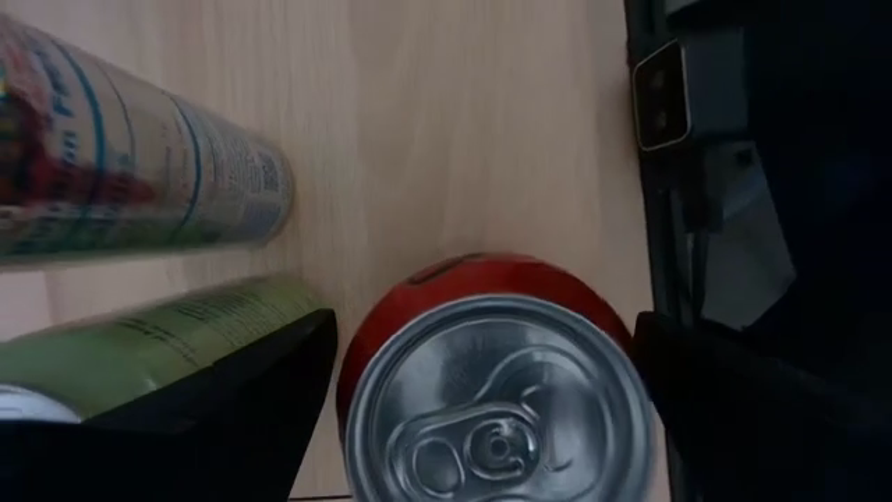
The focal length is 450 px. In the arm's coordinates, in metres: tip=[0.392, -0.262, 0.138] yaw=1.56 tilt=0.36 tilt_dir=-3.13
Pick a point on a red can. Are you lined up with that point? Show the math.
Red can: pixel (495, 403)
Where the gripper would land: (491, 333)
Error right in the image ≈ -0.001 m
Error up in the image ≈ -0.009 m
Image right, in the arm's axes = (cos(yaw), sin(yaw)) = (cos(1.56), sin(1.56)) = (0.011, 1.000)
Image up, in the arm's axes = (-sin(yaw), cos(yaw)) = (-1.000, 0.011)
Move = error right · image right + error up · image up = -0.001 · (0.011, 1.000) + (-0.009) · (-1.000, 0.011) = (0.009, -0.001) m
Goal = tip + move = (0.392, -0.262) + (0.009, -0.001) = (0.401, -0.263) m
Length of the move = √(0.009² + (-0.001)²) = 0.009 m
Lined up (within 0.02 m)? 0.009 < 0.02, so yes
